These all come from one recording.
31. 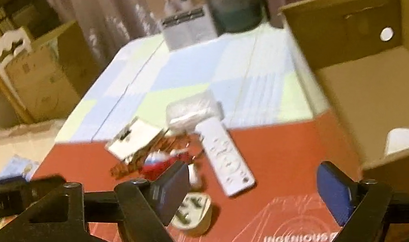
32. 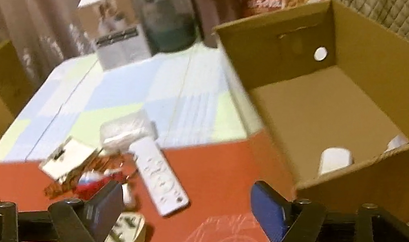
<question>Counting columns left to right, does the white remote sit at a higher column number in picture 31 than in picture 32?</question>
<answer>yes</answer>
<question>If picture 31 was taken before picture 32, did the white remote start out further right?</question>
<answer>yes</answer>
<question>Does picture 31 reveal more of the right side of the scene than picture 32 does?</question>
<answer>no</answer>
